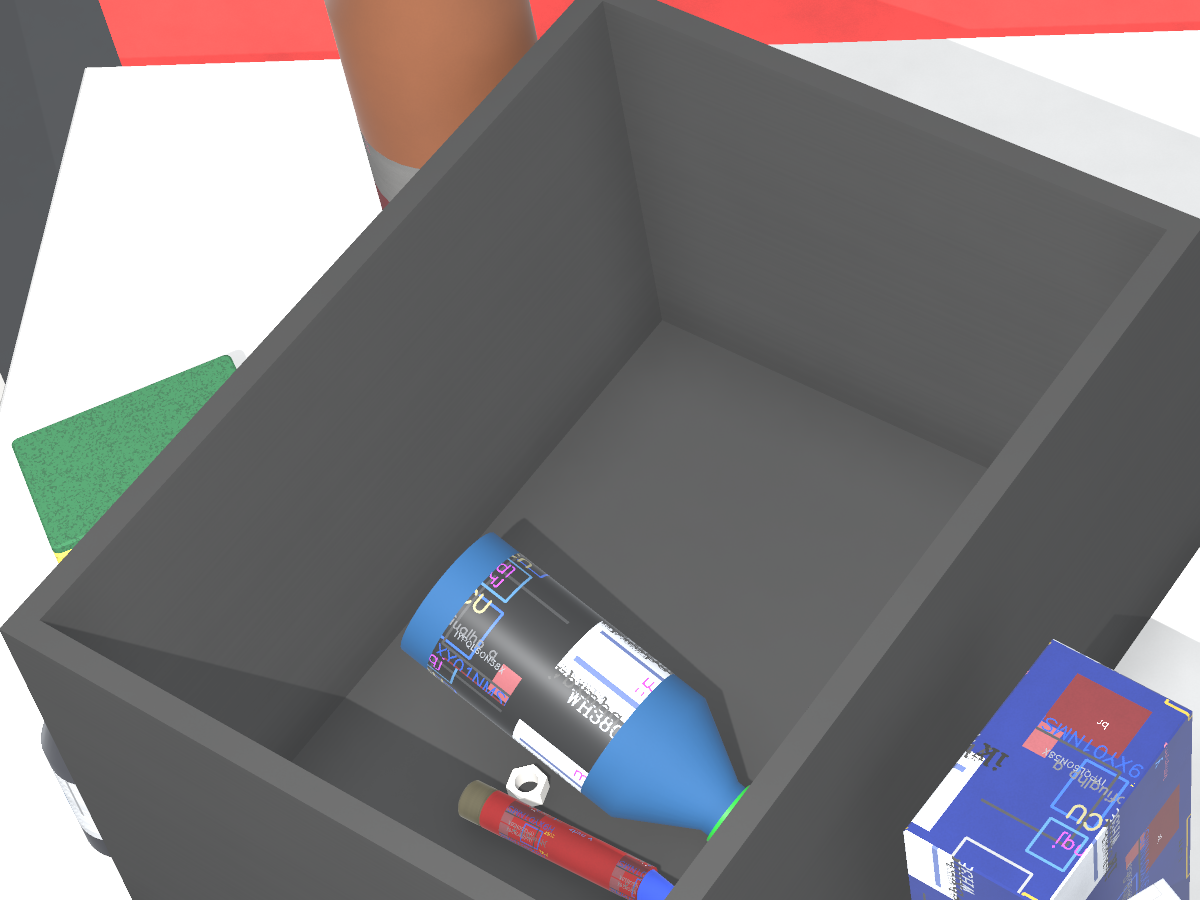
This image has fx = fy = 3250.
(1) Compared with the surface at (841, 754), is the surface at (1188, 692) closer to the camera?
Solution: no
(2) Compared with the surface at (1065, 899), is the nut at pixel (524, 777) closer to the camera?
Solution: no
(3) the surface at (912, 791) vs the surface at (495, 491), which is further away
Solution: the surface at (495, 491)
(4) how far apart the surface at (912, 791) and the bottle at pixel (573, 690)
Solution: 0.17 m
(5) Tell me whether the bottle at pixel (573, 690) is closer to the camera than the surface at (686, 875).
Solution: no
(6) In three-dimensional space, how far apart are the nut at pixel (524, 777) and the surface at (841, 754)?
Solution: 0.27 m
